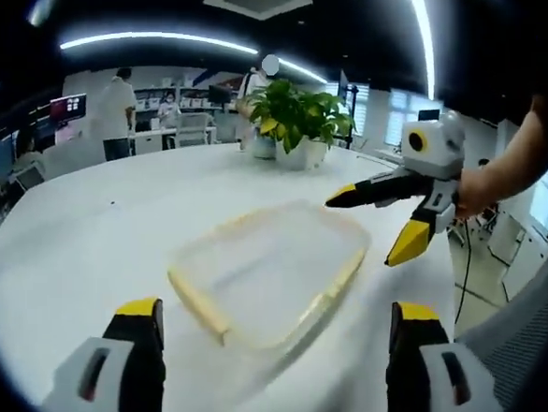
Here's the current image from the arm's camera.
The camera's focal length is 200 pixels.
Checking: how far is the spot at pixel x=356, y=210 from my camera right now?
41.9cm

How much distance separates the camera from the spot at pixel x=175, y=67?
390.2cm

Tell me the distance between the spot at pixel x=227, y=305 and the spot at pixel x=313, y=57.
561.6cm

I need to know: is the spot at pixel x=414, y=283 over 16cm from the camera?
yes

